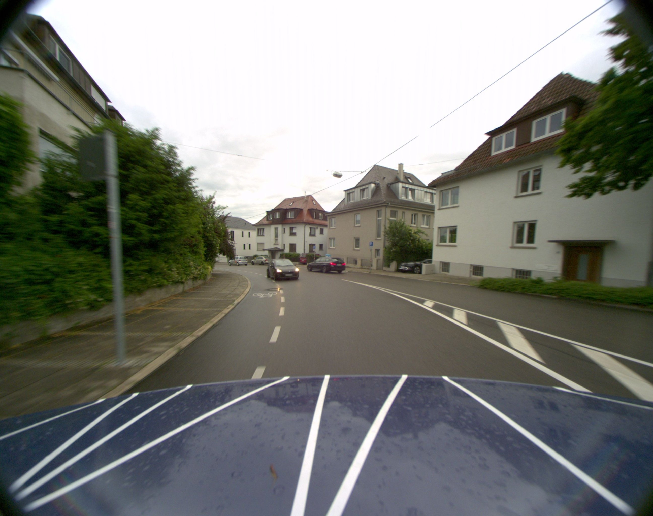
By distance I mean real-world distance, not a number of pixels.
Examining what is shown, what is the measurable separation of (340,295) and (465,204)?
1307 centimetres

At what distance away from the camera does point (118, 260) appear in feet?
20.3

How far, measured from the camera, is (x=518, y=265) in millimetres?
13630

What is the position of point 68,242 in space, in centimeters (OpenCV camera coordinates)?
(-601, -41, 531)

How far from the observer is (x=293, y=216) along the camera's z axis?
43.2 m

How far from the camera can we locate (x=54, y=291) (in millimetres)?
4074

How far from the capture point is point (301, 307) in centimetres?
776

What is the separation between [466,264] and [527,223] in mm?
4489

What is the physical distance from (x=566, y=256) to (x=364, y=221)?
61.4 ft

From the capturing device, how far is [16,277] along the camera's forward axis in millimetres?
3621

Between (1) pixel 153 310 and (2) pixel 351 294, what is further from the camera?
(2) pixel 351 294

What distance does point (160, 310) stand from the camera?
6.85 m

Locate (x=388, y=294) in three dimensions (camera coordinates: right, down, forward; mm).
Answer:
(2601, 1451, 9893)

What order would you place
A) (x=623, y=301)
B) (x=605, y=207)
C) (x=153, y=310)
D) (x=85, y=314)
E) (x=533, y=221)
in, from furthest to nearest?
(x=533, y=221), (x=605, y=207), (x=623, y=301), (x=153, y=310), (x=85, y=314)

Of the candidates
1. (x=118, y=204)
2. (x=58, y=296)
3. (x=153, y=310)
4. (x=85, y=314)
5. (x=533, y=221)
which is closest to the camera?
(x=58, y=296)

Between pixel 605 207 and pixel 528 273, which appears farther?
pixel 528 273

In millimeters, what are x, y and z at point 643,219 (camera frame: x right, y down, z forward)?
(12938, -1692, 9411)

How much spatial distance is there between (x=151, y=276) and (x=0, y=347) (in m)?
3.75

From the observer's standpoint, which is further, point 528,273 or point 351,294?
point 528,273

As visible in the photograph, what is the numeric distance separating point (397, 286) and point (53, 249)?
12.9 m

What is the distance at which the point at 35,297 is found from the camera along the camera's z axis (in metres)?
3.85

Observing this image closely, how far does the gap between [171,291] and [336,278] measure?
1046cm

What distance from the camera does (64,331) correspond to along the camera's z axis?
4.44 m
